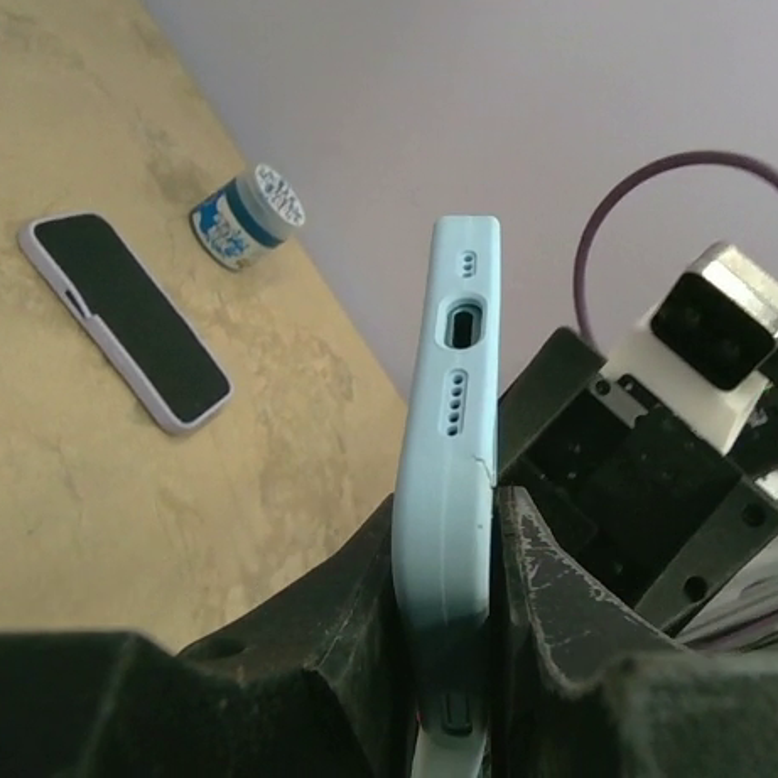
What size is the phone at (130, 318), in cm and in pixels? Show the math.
Physical span ~ 15.2 cm
Endpoints: (50, 216), (208, 417)
Span in the image = sqrt((208 - 50)**2 + (417 - 216)**2) = 256 px
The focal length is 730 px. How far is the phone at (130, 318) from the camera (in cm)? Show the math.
Depth = focal length * physical span / span in the image = 730 * 15.2 / 256 = 43.3 cm
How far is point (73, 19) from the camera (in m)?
0.584
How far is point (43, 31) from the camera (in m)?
0.537
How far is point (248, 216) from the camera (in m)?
0.577
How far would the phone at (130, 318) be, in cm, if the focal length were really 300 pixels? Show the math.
Depth = focal length * physical span / span in the image = 300 * 15.2 / 256 = 17.8 cm
